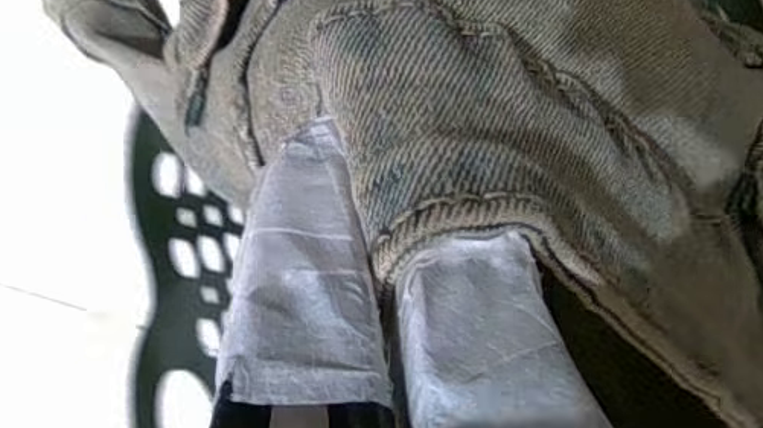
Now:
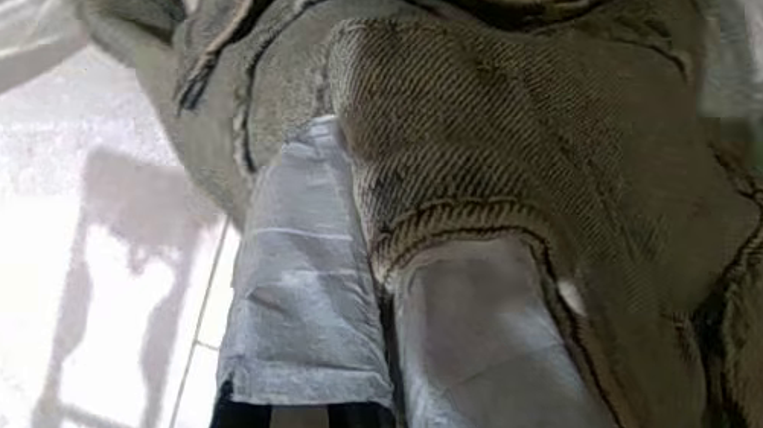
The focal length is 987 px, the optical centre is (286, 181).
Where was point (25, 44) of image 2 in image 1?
out of view
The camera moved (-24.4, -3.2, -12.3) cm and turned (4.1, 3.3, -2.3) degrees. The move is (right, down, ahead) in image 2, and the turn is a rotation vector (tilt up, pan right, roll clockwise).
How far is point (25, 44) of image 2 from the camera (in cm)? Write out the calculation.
In image 1: out of view, so can't triangulate
Depth by eye ≈ 97.7 cm
